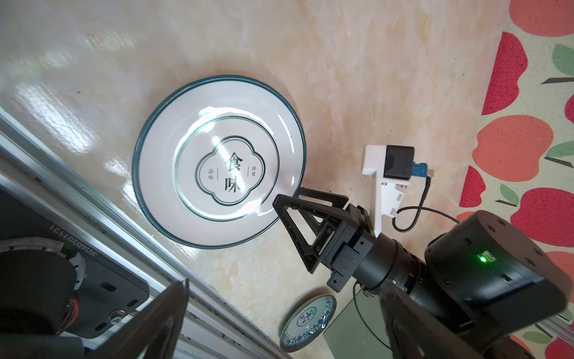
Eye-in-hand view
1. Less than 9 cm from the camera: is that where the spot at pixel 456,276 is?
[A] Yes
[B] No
[B] No
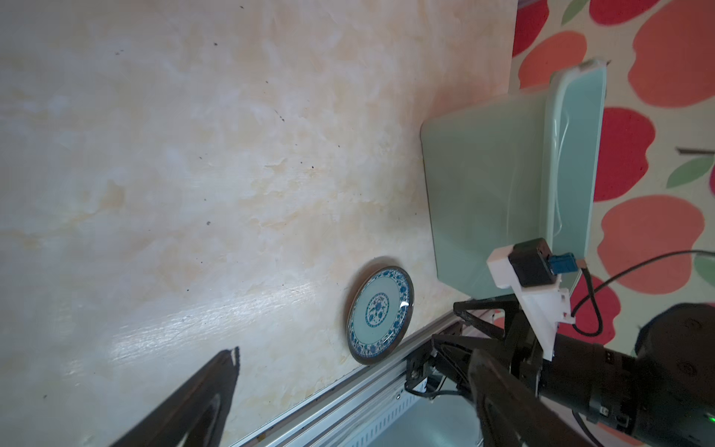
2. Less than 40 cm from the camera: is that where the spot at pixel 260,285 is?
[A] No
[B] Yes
[B] Yes
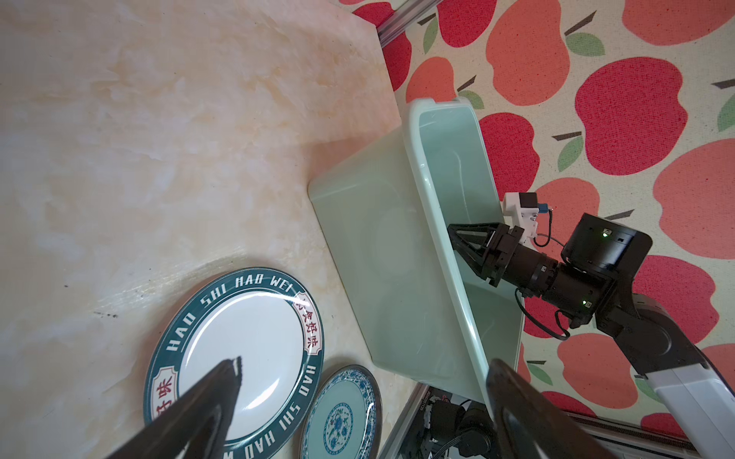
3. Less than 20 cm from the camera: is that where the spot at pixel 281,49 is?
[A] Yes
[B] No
[B] No
